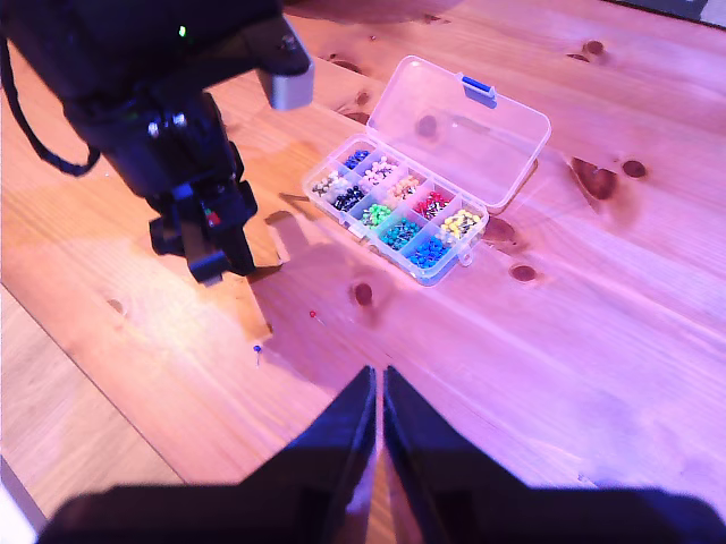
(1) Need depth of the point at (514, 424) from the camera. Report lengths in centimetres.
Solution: It's 27.5 cm away.
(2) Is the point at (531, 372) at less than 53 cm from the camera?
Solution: Yes
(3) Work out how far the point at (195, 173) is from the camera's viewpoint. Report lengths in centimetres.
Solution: It's about 25.8 cm away.
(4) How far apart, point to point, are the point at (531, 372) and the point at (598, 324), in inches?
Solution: They're about 1.9 in apart.
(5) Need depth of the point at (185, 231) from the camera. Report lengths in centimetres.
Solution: The depth is 25.2 cm.
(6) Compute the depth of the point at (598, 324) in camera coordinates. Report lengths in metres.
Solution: It's 0.295 m away.
